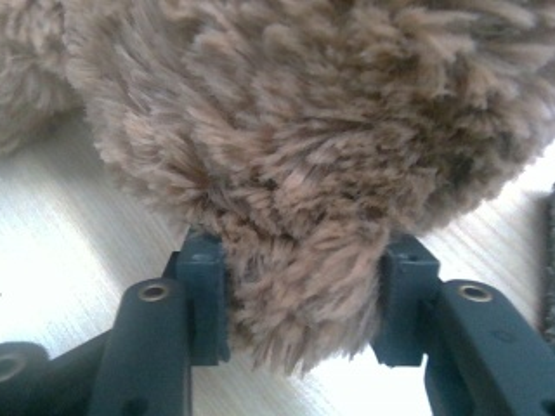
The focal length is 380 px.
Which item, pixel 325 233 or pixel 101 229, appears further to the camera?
pixel 101 229

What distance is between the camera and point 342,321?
8.3cm

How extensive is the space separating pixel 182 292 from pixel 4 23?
9.1cm

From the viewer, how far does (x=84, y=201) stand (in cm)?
15.8

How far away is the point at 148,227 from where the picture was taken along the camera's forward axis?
0.157 meters

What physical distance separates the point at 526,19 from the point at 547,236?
13.5cm

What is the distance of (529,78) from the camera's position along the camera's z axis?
0.072 metres

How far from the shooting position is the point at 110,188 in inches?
6.37

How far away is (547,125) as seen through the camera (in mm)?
75

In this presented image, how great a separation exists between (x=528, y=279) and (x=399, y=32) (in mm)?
137

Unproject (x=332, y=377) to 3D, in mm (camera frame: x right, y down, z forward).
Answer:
(20, 63, 141)

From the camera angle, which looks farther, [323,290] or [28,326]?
[28,326]

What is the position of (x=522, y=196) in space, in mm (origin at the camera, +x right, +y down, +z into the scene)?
(112, -5, 177)

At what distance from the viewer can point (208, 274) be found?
0.252 ft

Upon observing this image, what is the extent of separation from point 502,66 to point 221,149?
5.6cm

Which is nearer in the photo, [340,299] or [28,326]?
[340,299]

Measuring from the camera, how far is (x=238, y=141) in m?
0.082

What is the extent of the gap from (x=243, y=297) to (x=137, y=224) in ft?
0.297

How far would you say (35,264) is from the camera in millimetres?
146

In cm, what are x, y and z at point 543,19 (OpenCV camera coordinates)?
(4.6, -3.2, 6.7)

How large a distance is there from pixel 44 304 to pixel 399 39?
0.150 m
